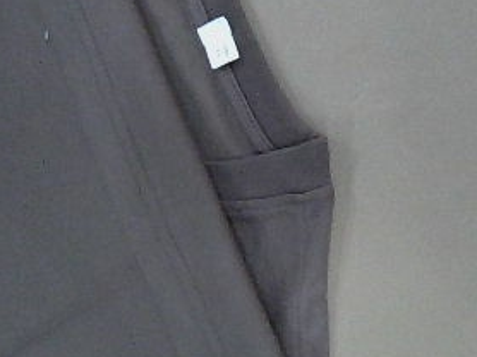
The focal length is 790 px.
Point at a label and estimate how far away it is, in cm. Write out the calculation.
Pixel: (215, 35)
Opposite edges: (210, 22), (227, 63)
Size in the image = √((227 − 210)² + (63 − 22)²) = 44 px
Physical size ≈ 1.8 cm
Distance from the camera = focal length × physical size ÷ size in the image = 790 × 1.8 ÷ 44 = 32.3 cm
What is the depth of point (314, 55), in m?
0.309
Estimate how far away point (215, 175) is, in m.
0.320
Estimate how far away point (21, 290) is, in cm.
35.1
